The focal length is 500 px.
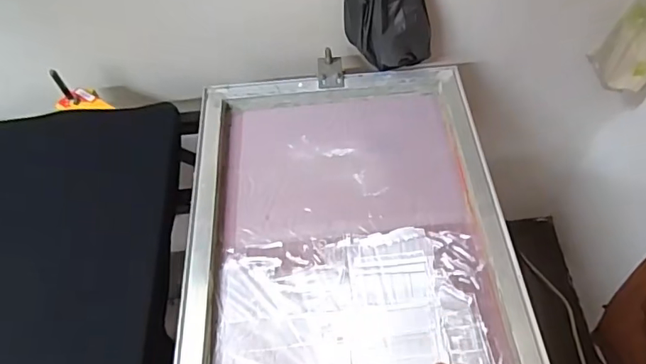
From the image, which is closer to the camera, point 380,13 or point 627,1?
point 380,13

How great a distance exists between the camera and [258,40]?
40.82 inches

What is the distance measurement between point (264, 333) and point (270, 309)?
0.033 m

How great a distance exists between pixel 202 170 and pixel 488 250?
464mm

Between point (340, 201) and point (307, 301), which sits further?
point (340, 201)

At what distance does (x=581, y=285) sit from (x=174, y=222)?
3.939ft

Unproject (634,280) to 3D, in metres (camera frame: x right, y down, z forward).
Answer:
(0.709, 0.224, 1.077)

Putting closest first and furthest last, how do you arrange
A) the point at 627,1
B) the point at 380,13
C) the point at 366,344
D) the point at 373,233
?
the point at 366,344 < the point at 373,233 < the point at 380,13 < the point at 627,1

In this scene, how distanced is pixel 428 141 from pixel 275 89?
29.4cm

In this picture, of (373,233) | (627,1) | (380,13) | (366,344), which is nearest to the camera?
(366,344)

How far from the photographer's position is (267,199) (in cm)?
82.0

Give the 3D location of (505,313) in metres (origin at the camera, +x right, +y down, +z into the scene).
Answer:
(0.249, 0.179, 0.661)

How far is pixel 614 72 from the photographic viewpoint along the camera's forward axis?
1.020 metres

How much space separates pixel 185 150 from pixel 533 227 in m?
1.194

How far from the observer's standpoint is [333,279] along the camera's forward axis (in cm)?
72.5

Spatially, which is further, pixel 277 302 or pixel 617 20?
pixel 617 20

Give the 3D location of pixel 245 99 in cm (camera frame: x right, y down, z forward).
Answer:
(-13.6, -14.9, 93.0)

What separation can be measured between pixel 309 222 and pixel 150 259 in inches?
9.34

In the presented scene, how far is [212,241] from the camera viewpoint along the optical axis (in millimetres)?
772

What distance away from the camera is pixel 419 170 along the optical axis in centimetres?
81.8

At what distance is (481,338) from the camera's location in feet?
2.141

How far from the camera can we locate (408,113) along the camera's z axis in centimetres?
88.7

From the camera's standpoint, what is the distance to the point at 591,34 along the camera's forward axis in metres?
1.034
